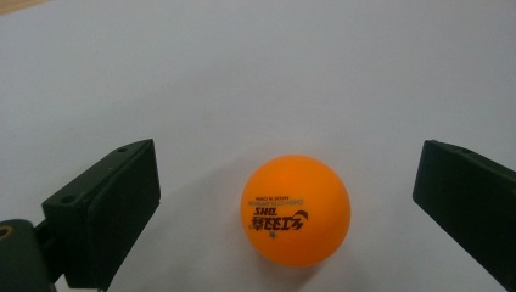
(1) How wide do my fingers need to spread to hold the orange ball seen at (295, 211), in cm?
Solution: 3.8
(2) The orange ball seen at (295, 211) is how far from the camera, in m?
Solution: 0.081
